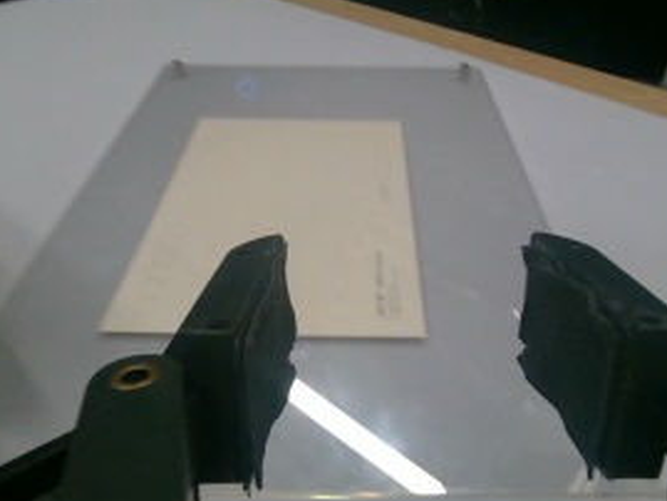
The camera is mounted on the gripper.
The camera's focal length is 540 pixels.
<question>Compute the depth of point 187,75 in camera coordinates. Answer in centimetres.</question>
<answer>41.0 cm</answer>
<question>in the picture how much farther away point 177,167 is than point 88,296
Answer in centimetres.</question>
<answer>7.6 cm</answer>
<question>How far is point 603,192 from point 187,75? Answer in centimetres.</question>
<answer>30.3 cm</answer>
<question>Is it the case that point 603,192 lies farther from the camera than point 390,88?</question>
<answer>no</answer>
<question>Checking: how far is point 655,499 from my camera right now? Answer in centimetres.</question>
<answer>16.8 cm</answer>
